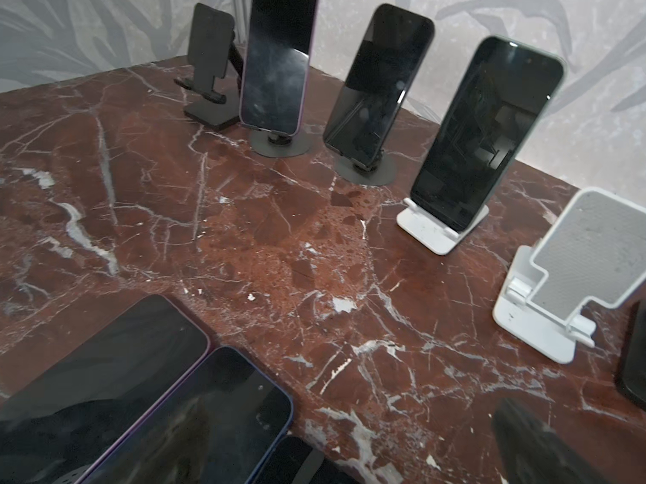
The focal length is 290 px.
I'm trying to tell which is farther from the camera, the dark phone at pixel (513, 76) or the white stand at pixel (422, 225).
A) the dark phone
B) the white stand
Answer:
B
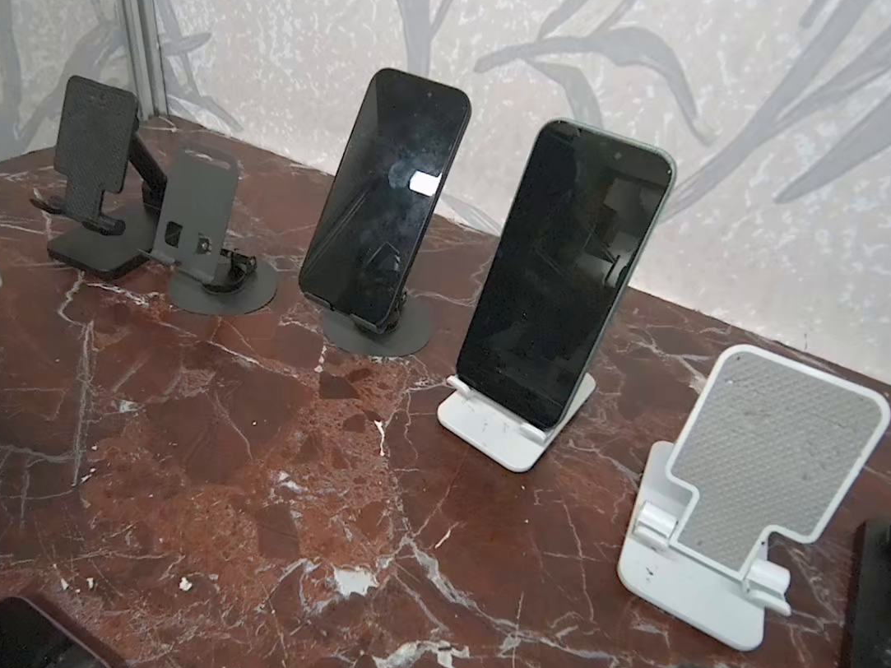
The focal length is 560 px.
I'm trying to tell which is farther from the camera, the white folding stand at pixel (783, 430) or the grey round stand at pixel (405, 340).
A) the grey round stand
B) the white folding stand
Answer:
A
